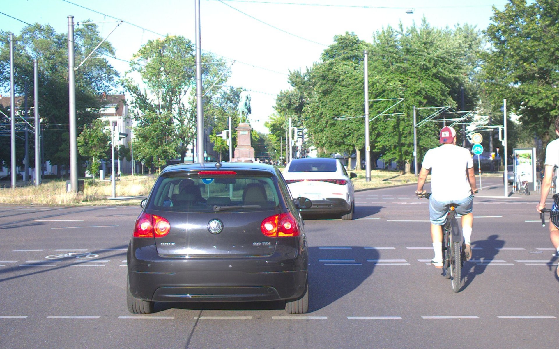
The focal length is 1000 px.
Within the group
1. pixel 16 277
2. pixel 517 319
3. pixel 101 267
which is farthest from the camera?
pixel 101 267

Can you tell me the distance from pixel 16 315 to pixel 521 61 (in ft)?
156

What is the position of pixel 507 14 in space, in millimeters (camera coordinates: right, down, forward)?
(14214, -9592, 61579)

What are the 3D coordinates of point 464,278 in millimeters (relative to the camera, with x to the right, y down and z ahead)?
(1995, 1136, 10643)

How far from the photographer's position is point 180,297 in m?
8.66

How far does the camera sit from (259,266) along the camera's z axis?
8.69m

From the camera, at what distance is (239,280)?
8.86m

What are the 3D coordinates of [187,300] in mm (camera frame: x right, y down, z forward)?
(-783, 1120, 8646)

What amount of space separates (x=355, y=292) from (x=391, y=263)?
2.91 meters

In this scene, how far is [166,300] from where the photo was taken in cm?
873

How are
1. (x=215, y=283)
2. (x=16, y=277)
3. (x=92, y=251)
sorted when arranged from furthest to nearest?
(x=92, y=251) → (x=16, y=277) → (x=215, y=283)

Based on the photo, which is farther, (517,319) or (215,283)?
(517,319)

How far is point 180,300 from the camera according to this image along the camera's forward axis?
8660 mm

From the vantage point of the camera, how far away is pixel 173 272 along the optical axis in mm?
8709

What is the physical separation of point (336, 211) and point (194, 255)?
1395 centimetres

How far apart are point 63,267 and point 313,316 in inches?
215

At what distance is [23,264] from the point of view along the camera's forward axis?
14018 millimetres

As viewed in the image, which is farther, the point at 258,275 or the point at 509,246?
the point at 509,246

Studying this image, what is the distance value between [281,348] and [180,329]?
121cm

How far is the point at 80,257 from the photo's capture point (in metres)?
14.8

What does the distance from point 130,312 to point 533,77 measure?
48.9 meters

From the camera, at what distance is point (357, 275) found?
41.7 ft

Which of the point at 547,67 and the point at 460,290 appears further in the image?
the point at 547,67
